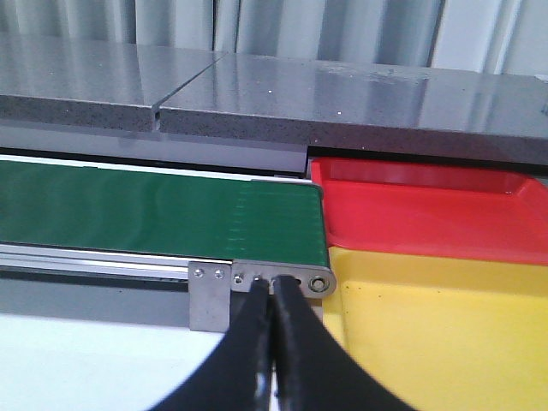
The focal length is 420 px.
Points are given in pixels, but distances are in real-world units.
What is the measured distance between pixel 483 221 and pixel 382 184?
5.68 inches

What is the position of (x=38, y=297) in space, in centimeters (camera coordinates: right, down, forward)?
(-20.3, 8.9, 37.2)

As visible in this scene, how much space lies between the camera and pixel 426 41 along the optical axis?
1.141 meters

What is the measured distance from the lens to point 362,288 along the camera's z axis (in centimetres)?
40.6

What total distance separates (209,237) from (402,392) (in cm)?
18.6

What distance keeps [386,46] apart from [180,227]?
3.278 feet

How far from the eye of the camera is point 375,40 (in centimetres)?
116.7

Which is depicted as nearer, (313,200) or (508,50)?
(313,200)

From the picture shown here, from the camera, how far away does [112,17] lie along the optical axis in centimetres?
116.5

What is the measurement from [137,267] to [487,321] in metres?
0.305

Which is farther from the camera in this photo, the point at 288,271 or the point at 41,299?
the point at 41,299

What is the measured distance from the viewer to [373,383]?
68 mm

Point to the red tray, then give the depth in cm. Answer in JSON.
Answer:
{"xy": [428, 210], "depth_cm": 56.6}

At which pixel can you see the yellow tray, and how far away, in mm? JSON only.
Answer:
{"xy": [445, 325], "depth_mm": 368}

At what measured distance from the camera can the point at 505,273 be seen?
40.9 cm

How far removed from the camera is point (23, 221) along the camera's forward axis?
35.3cm

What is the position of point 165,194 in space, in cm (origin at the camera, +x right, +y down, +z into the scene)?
(-10.4, -0.1, 41.5)

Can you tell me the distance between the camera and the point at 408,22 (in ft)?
3.723
